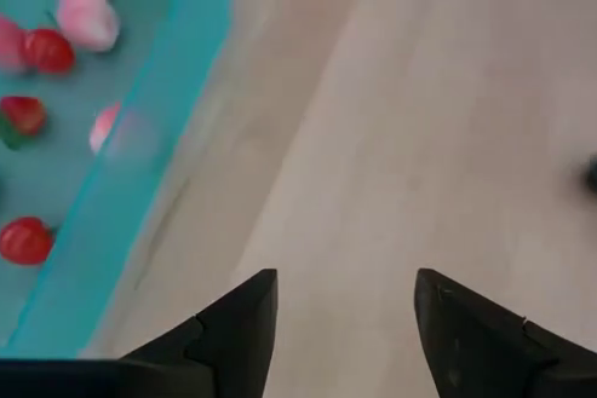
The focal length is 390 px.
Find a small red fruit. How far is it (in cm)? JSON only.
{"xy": [24, 246], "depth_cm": 20.6}
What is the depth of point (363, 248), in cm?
21.9
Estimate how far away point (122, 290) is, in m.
0.214
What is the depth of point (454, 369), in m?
0.083
